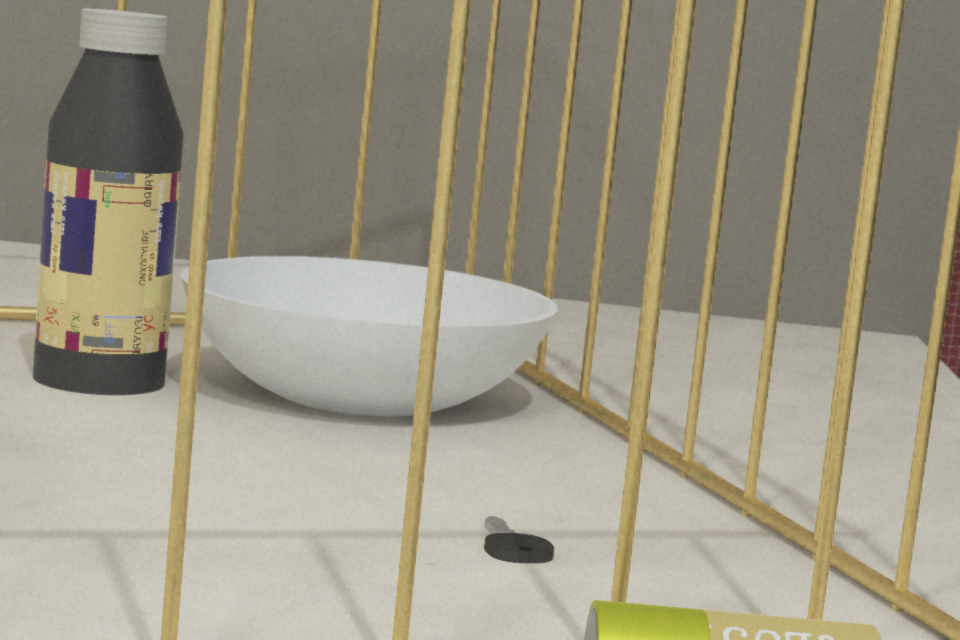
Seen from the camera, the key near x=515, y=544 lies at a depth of 58.6 cm.
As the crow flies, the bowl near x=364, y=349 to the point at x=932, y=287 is 43.0 cm.
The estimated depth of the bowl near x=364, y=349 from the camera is 70.3 cm.
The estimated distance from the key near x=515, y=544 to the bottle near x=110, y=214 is 21.8 cm.
